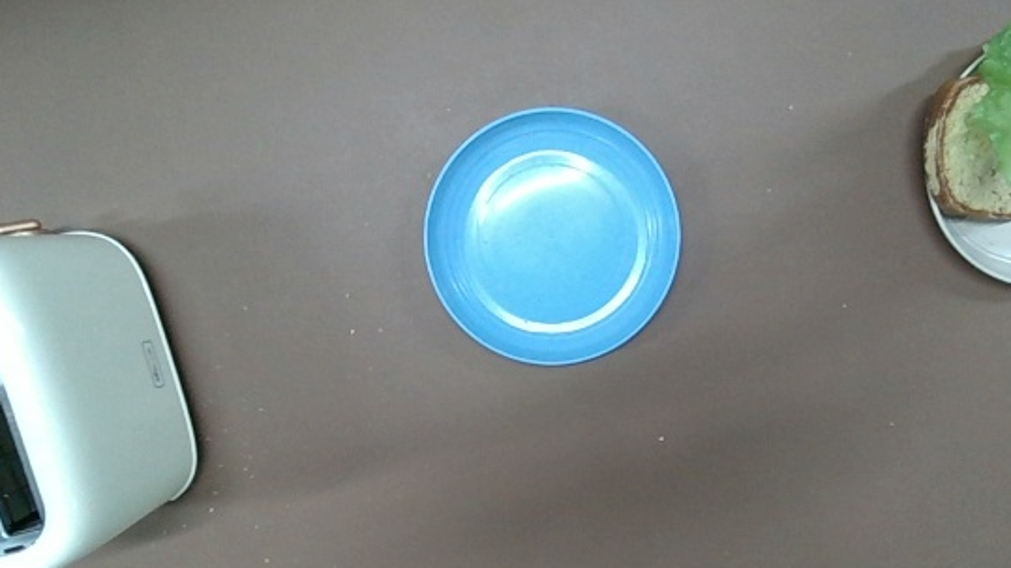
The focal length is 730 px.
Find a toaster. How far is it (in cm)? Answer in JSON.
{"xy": [51, 379], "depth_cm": 45.4}
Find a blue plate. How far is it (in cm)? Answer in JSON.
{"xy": [552, 214], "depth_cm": 57.8}
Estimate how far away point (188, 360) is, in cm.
60.4
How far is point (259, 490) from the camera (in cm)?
61.7
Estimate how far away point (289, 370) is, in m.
0.605
